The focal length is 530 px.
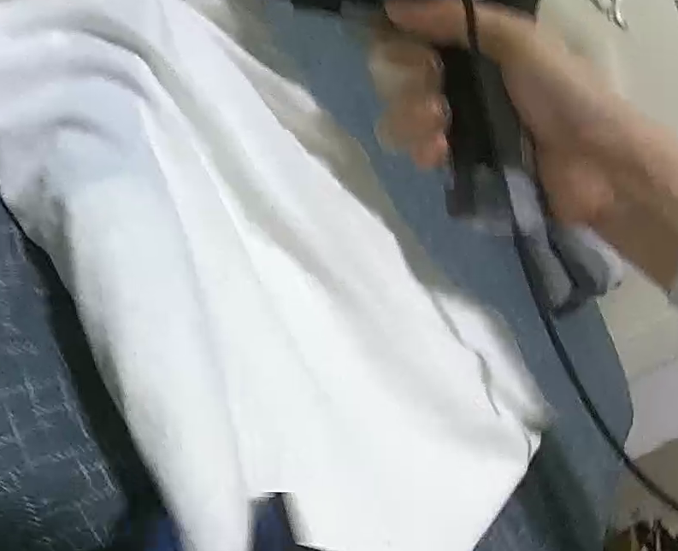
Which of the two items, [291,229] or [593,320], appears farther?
[593,320]

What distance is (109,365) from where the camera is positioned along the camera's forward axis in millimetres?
112

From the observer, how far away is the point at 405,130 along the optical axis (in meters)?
0.224

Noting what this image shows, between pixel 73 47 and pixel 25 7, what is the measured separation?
0.033 m

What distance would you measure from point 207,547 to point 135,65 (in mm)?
145

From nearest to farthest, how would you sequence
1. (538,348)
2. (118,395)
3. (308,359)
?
(118,395) < (308,359) < (538,348)

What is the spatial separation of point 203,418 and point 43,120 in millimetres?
97

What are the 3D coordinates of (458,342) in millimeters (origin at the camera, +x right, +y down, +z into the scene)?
(55, 28, 231)

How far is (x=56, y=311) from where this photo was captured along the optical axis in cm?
13.0

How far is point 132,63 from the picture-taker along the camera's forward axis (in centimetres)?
15.3

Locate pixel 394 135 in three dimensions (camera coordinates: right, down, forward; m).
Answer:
(0.027, -0.063, 0.229)

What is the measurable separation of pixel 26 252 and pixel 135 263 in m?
0.042

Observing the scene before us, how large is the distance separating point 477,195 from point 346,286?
76mm

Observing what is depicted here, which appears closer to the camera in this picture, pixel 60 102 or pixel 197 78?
pixel 60 102

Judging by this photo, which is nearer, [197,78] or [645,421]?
[197,78]

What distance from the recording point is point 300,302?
0.580 feet

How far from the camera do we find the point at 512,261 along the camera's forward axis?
0.561 metres

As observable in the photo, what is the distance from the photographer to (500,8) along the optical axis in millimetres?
196

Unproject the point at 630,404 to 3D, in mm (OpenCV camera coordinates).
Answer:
(506, 188, 771)

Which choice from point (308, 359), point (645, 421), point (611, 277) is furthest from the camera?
point (645, 421)

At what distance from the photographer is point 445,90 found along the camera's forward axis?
0.725ft

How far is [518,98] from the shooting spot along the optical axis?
207 mm
